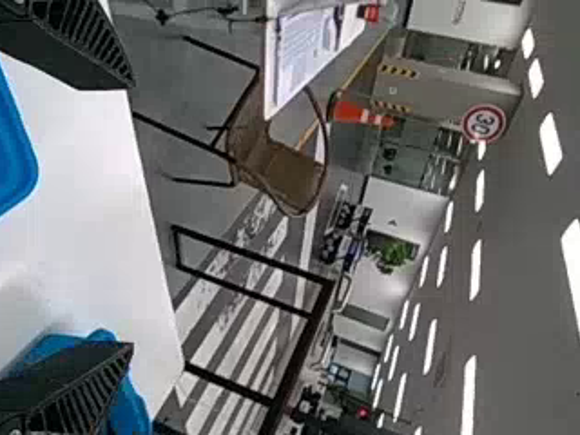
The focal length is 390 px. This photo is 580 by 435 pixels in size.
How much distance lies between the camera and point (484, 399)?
4442mm

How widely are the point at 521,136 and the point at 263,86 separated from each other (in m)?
6.53

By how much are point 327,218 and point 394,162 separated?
3641mm

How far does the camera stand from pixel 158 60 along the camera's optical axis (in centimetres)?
166.4

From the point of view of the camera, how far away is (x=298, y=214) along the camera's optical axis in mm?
1859

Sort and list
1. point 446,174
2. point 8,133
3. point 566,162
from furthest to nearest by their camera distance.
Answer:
point 446,174 → point 566,162 → point 8,133

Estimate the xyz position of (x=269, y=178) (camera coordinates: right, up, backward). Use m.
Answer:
(-0.102, 0.191, -1.926)

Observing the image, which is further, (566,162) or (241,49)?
(566,162)

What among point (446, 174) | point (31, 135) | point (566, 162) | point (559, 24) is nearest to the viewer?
point (31, 135)

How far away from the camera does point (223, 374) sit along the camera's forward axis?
4110 mm

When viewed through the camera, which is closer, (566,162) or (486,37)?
(566,162)

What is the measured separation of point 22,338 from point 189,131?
1747 mm

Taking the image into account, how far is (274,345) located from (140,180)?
20.003ft

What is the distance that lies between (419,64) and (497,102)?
64.35 inches

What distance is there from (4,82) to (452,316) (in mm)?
7459

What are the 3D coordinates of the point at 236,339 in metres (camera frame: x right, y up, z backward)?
(-0.560, -1.285, -4.108)

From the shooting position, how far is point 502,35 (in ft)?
28.03

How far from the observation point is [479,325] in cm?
541.0

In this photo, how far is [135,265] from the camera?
602 millimetres

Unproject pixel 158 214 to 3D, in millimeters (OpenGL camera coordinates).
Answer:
(-693, 15, -2060)

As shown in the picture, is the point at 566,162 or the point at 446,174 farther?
the point at 446,174

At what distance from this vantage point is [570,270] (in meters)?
3.40

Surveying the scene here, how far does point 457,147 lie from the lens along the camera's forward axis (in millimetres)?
10397
